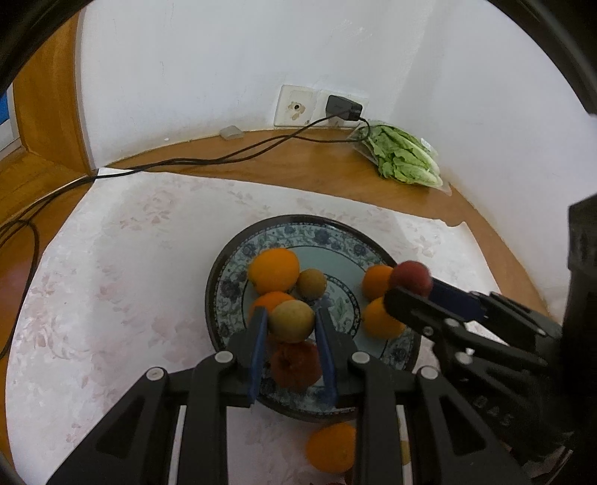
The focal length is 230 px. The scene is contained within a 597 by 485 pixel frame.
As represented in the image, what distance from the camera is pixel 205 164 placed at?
0.904ft

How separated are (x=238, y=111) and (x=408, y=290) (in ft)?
1.21

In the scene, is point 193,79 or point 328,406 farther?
point 193,79

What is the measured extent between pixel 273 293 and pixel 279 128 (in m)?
0.38

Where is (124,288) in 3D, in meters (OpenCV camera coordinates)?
(-0.131, 0.026, 0.145)

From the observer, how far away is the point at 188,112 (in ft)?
0.91

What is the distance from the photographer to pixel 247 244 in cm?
18.5

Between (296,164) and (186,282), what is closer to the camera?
(186,282)

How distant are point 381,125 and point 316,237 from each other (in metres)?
0.34

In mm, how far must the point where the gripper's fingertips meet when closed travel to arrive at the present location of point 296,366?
31

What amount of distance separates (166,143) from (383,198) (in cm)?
35.2

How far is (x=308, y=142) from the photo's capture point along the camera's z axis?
38.6 centimetres

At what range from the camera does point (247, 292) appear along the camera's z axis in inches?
6.57

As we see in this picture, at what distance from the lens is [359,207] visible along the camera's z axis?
28.4cm

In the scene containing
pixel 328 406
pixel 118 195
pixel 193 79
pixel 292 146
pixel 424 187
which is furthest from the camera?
pixel 424 187

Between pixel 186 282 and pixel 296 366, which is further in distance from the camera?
pixel 186 282

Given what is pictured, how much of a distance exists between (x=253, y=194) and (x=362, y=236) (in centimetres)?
13.1

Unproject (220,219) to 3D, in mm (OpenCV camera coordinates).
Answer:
(-69, -36, 219)

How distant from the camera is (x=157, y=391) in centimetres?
5.6

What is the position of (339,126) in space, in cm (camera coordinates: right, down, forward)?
(11.9, -30.9, 48.0)

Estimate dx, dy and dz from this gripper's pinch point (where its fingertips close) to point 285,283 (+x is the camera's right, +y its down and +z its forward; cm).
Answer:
(-0.3, -1.6, 2.4)

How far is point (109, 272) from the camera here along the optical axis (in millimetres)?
148

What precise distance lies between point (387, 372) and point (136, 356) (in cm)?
15.1

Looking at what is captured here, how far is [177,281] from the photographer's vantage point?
163mm

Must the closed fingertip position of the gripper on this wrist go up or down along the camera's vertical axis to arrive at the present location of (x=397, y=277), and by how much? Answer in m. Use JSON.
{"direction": "up", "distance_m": 0.020}

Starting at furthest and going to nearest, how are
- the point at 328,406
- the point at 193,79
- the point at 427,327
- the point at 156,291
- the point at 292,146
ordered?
the point at 292,146 → the point at 193,79 → the point at 156,291 → the point at 328,406 → the point at 427,327

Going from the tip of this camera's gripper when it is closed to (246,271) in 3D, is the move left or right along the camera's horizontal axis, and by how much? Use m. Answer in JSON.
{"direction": "left", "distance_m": 0.033}
